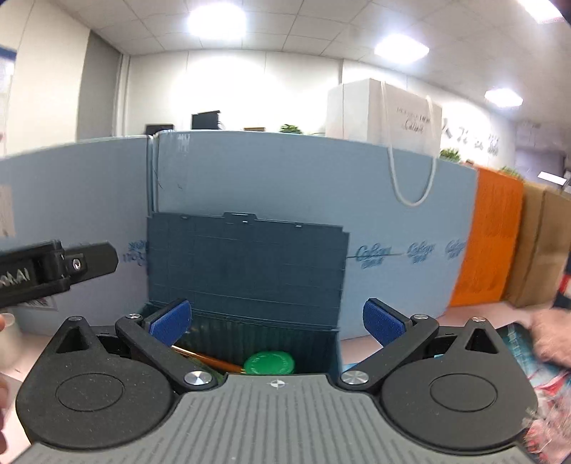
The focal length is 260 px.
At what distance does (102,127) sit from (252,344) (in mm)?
3930

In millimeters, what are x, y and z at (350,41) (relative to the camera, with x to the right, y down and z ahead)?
(996, -2610, 2748)

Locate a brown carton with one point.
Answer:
(542,250)

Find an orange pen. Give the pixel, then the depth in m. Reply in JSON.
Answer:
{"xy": [206, 359], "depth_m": 0.277}

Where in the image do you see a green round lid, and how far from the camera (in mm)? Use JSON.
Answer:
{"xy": [269, 362], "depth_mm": 249}

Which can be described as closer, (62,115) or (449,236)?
(449,236)

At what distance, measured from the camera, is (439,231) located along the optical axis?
351 millimetres

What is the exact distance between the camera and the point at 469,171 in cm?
33.7

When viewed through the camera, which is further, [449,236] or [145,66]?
[145,66]

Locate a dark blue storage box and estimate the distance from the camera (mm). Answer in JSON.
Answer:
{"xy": [245, 270], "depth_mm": 258}

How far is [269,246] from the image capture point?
25.2cm

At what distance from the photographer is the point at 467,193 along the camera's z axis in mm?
347

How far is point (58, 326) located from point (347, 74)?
4461 mm

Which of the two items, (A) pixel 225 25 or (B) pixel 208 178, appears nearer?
(B) pixel 208 178

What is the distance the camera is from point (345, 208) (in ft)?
1.003

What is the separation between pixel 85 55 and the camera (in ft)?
6.571

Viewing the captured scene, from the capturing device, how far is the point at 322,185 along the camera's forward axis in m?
0.292

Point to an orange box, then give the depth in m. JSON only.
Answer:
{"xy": [492, 243], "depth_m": 0.419}

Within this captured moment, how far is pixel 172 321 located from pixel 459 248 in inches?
17.60

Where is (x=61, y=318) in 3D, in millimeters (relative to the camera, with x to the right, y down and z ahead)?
(-321, 123, 290)

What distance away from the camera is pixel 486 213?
40.4 centimetres

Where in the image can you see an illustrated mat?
[542,374]

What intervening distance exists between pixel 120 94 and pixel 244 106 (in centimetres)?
199.6
